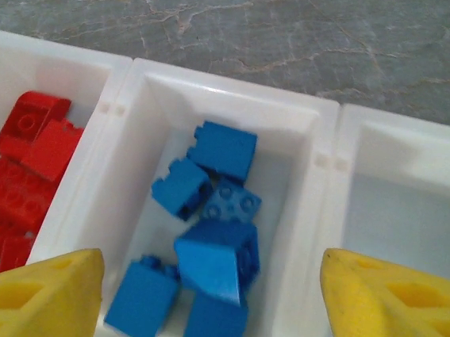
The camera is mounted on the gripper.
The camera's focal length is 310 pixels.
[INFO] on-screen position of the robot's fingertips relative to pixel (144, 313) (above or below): Above
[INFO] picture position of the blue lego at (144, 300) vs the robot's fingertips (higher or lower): Lower
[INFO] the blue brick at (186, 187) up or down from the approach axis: Down
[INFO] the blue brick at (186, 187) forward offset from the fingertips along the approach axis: 90 mm
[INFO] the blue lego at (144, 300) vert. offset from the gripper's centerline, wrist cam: 87 mm down
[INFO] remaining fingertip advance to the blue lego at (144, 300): 55 mm
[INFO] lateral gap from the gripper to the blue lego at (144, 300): 40 mm left
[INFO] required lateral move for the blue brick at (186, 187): Left
